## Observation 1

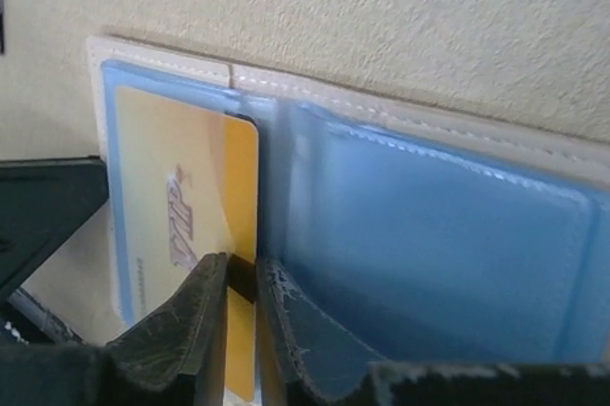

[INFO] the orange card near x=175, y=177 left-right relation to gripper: Left.
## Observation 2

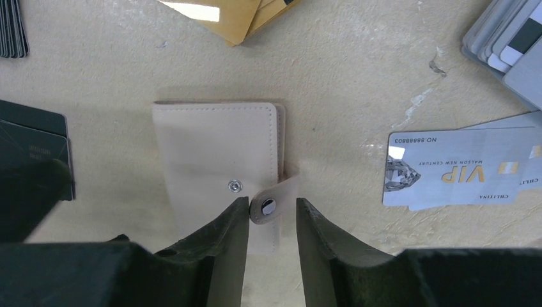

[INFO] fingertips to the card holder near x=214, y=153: 4.9 centimeters.
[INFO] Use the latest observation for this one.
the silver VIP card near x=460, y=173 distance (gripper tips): 12.6 centimeters.
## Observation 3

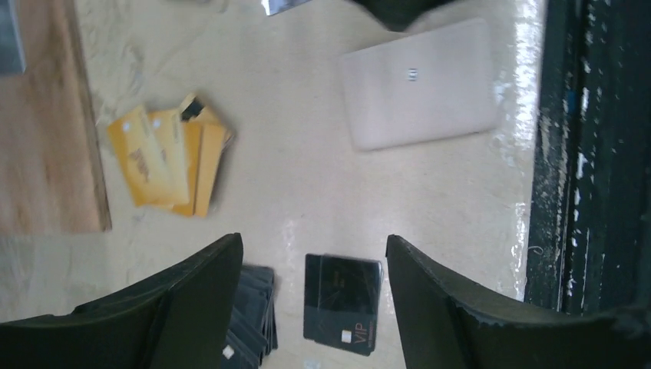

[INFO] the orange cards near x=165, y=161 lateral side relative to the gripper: Left.
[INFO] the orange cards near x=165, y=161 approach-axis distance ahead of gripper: 13.8 centimeters.
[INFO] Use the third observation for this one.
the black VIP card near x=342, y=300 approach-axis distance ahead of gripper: 4.2 centimeters.
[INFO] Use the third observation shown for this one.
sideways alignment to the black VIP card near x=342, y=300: Right 1.8 centimeters.
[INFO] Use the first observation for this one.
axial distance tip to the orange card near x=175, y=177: 2.6 centimeters.
